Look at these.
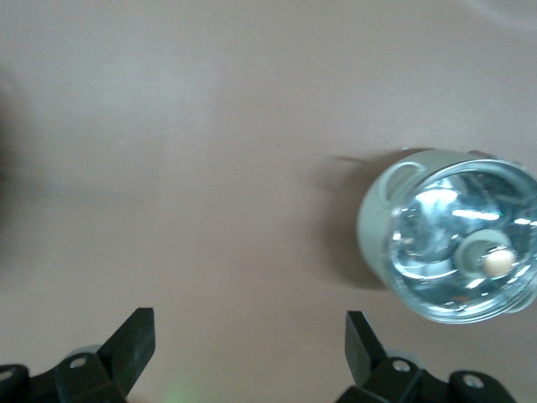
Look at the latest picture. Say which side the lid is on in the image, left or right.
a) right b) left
a
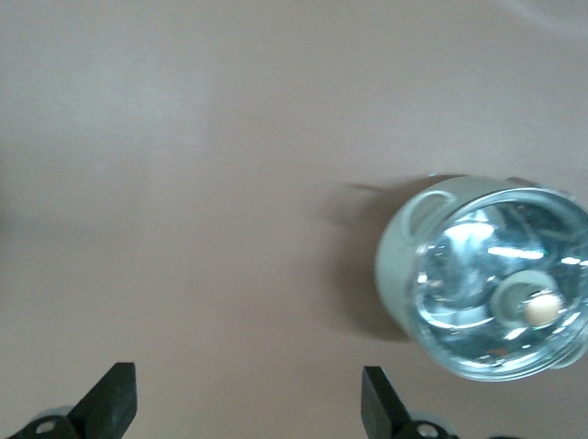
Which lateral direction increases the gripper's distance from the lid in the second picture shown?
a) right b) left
b
